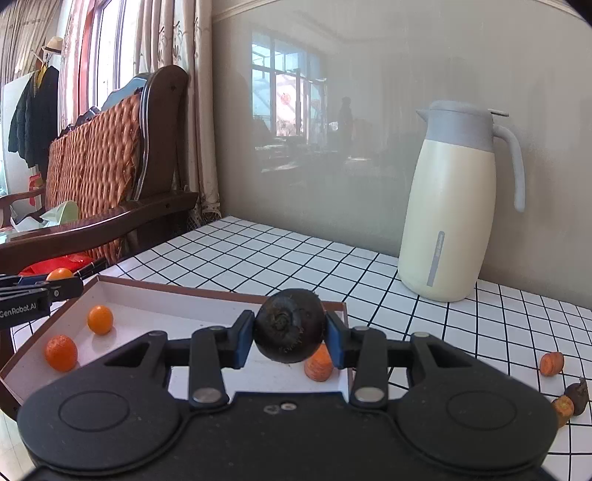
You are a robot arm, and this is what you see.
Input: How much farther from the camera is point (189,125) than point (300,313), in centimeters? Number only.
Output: 49.2
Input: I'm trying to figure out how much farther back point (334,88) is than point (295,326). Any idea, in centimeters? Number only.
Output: 33.7
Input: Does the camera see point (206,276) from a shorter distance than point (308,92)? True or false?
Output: true
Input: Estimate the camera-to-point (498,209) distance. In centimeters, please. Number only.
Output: 36.8
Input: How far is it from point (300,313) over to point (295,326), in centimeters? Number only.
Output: 0.6
